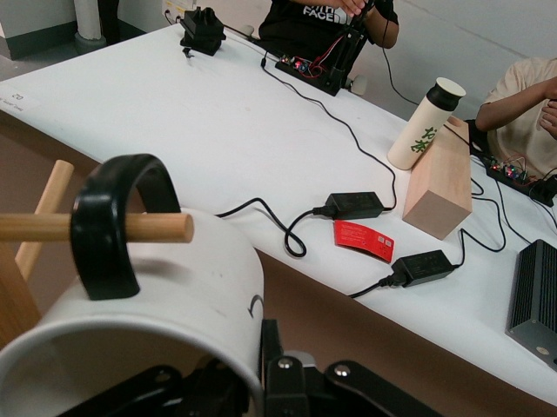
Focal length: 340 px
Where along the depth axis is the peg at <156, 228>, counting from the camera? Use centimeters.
11 centimeters.
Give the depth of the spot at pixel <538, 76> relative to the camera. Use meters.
1.15 meters.
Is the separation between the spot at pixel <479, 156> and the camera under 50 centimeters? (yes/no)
No.
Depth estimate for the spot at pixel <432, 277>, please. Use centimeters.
58 centimeters.
